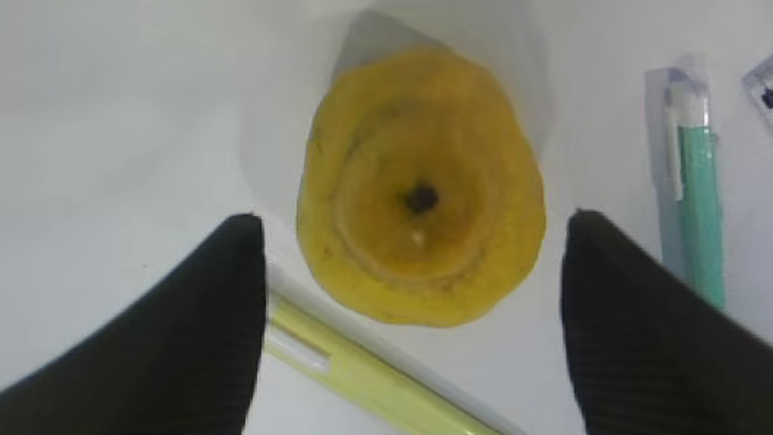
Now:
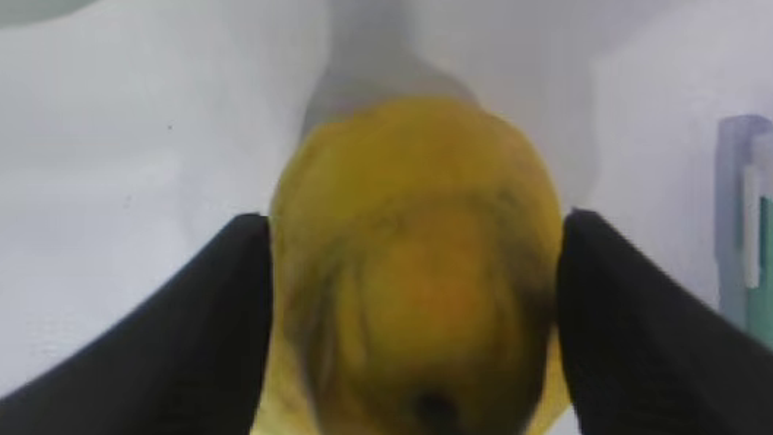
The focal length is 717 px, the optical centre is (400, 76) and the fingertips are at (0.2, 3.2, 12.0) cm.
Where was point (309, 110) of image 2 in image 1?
[334, 66]
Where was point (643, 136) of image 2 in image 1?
[589, 84]
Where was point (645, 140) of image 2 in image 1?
[590, 88]
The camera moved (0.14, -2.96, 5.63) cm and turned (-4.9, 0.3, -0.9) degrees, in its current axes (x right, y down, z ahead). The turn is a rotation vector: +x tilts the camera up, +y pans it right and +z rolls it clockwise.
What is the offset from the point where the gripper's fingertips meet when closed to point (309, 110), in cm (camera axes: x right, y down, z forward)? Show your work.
Match in image 1: (334, 66)
Lens distortion: small
Corrected for the turn = (334, 66) rotated by (4.9, -0.3, 0.9) degrees = (331, 3)
Shift in y = 3 - 110 = -107 px
Pixels from centre = 3 - 76 = -73 px
Depth = (focal length * move down - pixels from centre * move ahead) / shift = (717 * (-2.96) - (-73) * 5.63) / (-107) = (-2122.32 - (-410.99)) / (-107) = -1711.33 / (-107) = 16.0 cm
Right of the camera = (x - centre x) * depth / focal length = (309 - 400) * 16.0 / 717 = -2.0 cm
Down from the camera = (y - centre y) * depth / focal length = (110 - 76) * 16.0 / 717 = 0.8 cm
From the fingertips = (right, down, depth) - fingertips = (-2.0, 0.8, 16.0) - (0.2, 3.2, 12.0) = (-2.2, -2.4, 4.0) cm
Between the fingers? no
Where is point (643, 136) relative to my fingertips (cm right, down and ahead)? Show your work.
Match in image 1: (589, 84)
Lens distortion: small
Corrected for the turn = (589, 84) rotated by (4.9, -0.3, 0.9) degrees = (586, 26)
Shift in y = 26 - 136 = -110 px
Pixels from centre = 26 - 76 = -50 px
Depth = (focal length * move down - pixels from centre * move ahead) / shift = (717 * (-2.96) - (-50) * 5.63) / (-110) = (-2122.32 - (-281.5)) / (-110) = -1840.82 / (-110) = 16.7 cm
Right of the camera = (x - centre x) * depth / focal length = (643 - 400) * 16.7 / 717 = 5.7 cm
Down from the camera = (y - centre y) * depth / focal length = (136 - 76) * 16.7 / 717 = 1.4 cm
From the fingertips = (right, down, depth) - fingertips = (5.7, 1.4, 16.7) - (0.2, 3.2, 12.0) = (5.5, -1.8, 4.7) cm
Between the fingers? no
